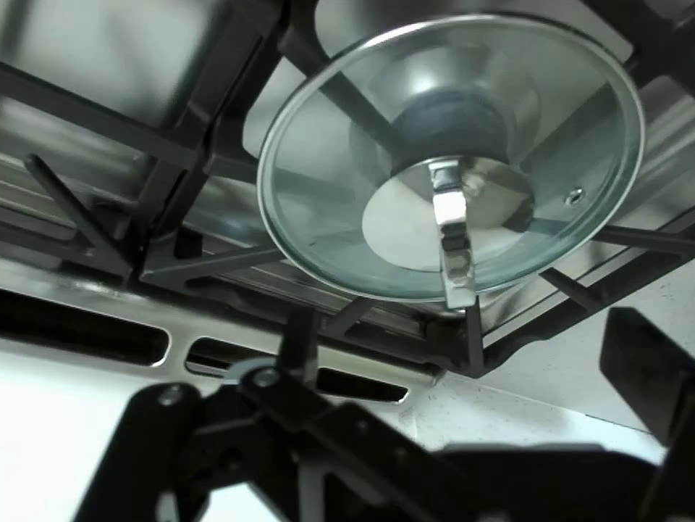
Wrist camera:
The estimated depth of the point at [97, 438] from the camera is 0.35 m.
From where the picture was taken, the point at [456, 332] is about 0.43 m away.
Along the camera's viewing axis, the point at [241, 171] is 0.25 m out.
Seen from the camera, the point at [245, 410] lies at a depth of 0.11 m.
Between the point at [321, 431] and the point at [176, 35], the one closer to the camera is the point at [321, 431].
